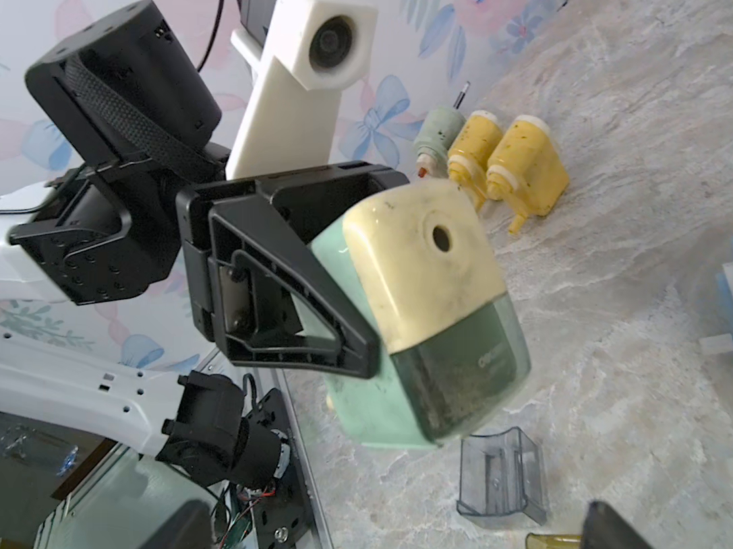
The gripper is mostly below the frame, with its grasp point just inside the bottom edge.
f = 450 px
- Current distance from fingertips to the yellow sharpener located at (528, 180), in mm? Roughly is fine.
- 414 mm
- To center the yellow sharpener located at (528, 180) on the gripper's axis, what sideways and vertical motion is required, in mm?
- right by 124 mm; down by 45 mm
